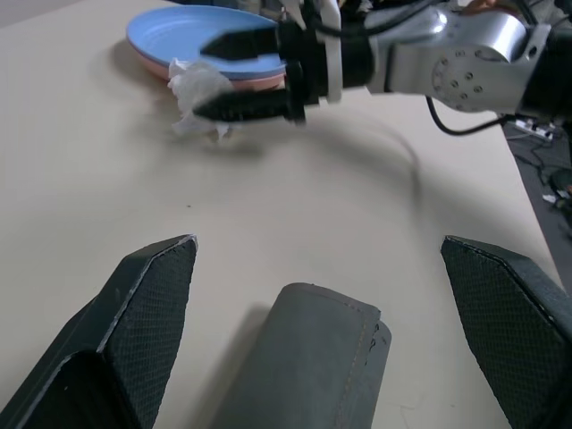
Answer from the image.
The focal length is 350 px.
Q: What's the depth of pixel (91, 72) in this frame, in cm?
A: Approx. 36.2 cm
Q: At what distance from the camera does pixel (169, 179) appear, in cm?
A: Approx. 26.8 cm
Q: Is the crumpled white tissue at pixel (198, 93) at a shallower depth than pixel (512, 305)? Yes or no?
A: No
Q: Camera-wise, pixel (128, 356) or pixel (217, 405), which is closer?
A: Pixel (128, 356)
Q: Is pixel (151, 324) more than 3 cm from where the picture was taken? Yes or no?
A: Yes
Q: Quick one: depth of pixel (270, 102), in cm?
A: Approx. 27.4 cm
